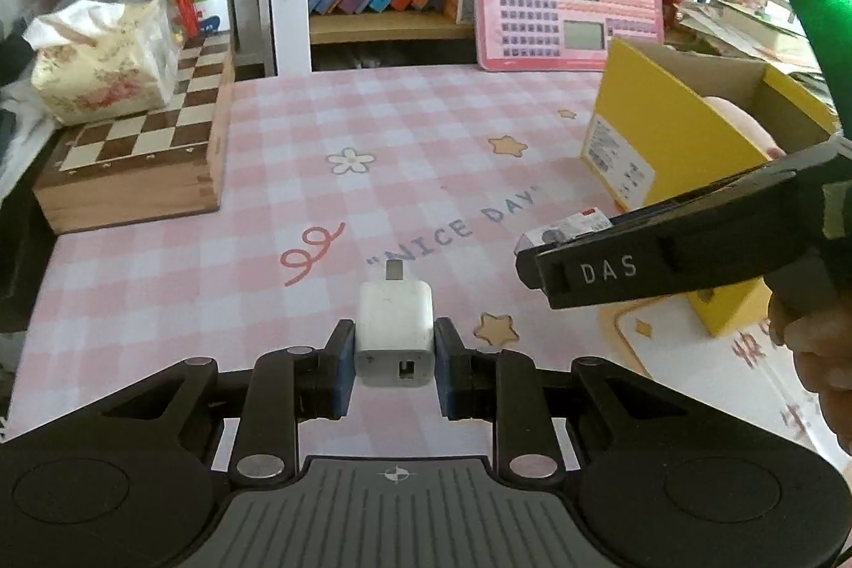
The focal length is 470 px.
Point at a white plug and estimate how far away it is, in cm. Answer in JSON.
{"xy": [396, 306], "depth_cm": 14.1}
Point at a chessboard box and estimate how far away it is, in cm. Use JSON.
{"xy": [153, 165], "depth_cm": 28.9}
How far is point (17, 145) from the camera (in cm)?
30.2
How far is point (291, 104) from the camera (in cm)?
45.4
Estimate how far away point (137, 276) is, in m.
0.276
